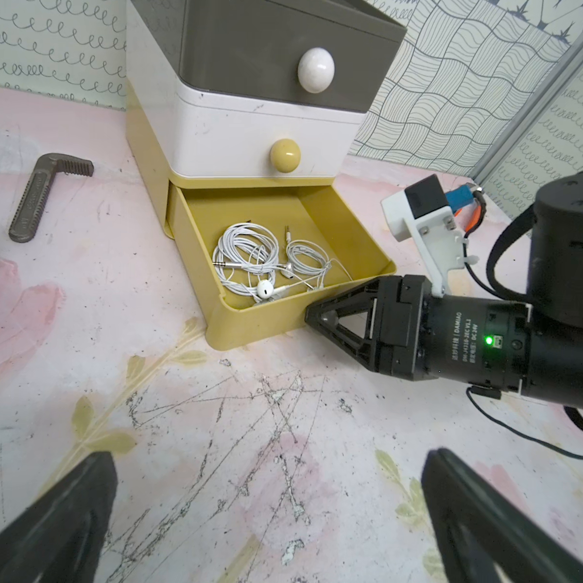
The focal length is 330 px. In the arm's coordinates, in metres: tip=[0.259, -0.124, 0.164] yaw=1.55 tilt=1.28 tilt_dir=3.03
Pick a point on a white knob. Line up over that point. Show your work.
White knob: pixel (316, 65)
Spot straight below the gripper: (198, 557)
Offset right in the picture ≈ 0.023 m
Offset up in the picture ≈ 0.249 m
Picture right, in the arm's axes = (cos(yaw), sin(yaw)) = (cos(1.55), sin(1.55)) = (0.021, 1.000)
Picture up, in the arm's axes = (-sin(yaw), cos(yaw)) = (-1.000, 0.021)
Move = offset right * picture right + offset up * picture up = 0.023 * (0.021, 1.000) + 0.249 * (-1.000, 0.021) = (-0.249, 0.028) m
Target = tip + move = (0.259, -0.124) + (-0.249, 0.028) = (0.010, -0.096) m
Distance to move = sqrt((-0.249)^2 + 0.028^2) = 0.251 m
Lined up already (within 0.02 m)? 0.251 >= 0.02, so no
